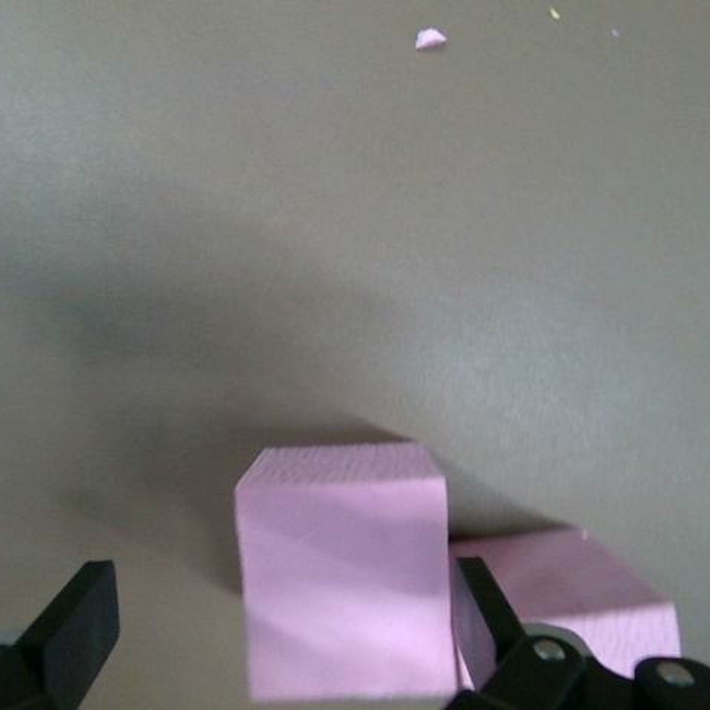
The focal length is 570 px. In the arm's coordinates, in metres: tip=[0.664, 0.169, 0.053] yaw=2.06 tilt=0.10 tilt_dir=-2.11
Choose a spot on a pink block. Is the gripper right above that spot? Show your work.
Pink block: pixel (342, 524)
Where the gripper would land: (286, 565)
Error right in the image ~ 0.016 m
Error up in the image ~ 0.014 m
Image right, in the arm's axes = (cos(yaw), sin(yaw)) = (cos(2.06), sin(2.06)) = (-0.470, 0.883)
Image up, in the arm's axes = (-sin(yaw), cos(yaw)) = (-0.883, -0.470)
Move = error right * image right + error up * image up = 0.016 * (-0.470, 0.883) + 0.014 * (-0.883, -0.470) = (-0.020, 0.008) m
Target = tip + move = (0.664, 0.169) + (-0.020, 0.008) = (0.644, 0.177) m
Length of the move = sqrt((-0.020)**2 + 0.008**2) = 0.022 m
Lined up (within 0.02 m)? 0.022 >= 0.02, so no
